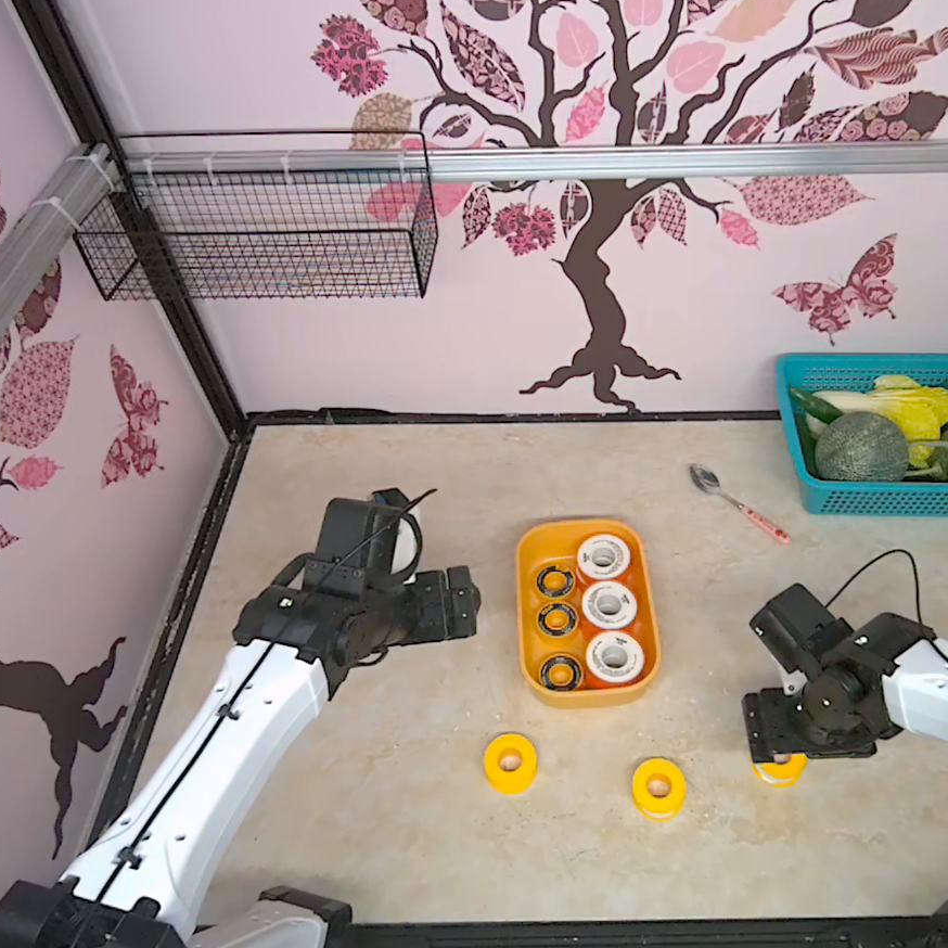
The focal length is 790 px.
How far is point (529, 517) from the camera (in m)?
1.11
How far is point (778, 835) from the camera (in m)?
0.84
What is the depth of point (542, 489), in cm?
114.8
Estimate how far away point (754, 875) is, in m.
0.81
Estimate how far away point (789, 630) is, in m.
0.71
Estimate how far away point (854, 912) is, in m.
0.79
